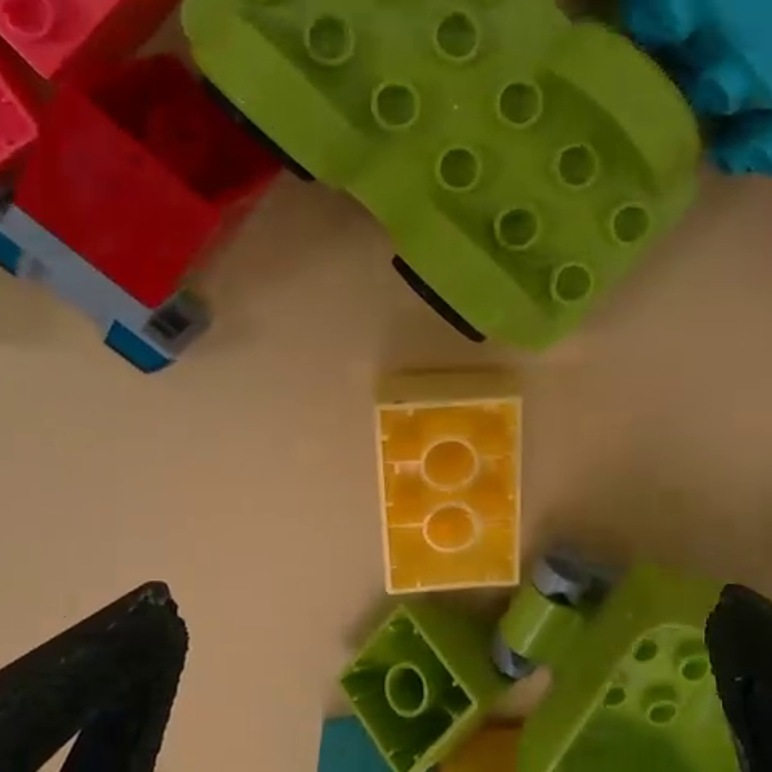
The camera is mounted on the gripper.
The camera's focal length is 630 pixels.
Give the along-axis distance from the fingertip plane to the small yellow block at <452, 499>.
That'd be 2.0 inches.

